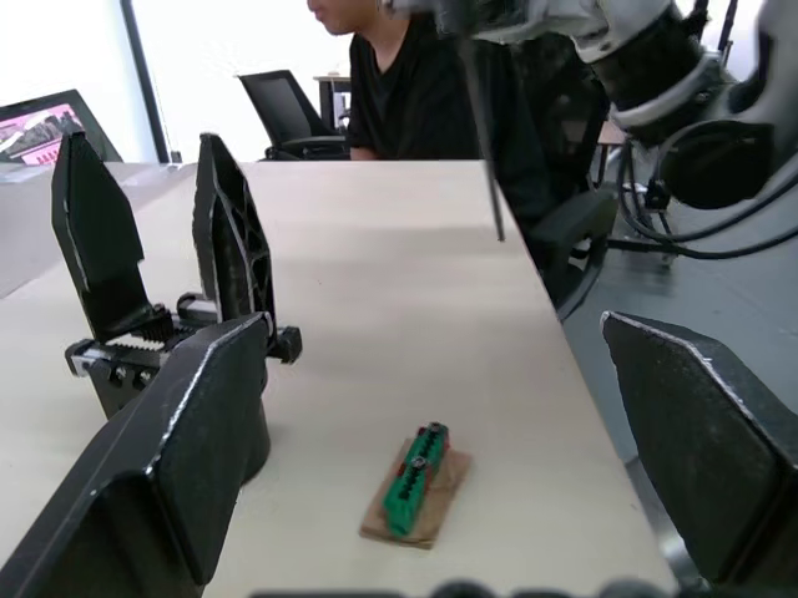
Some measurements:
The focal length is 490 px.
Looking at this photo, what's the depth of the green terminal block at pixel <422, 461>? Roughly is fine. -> The green terminal block at pixel <422, 461> appears at a camera distance of 19 cm.
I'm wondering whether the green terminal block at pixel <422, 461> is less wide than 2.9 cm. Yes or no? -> yes
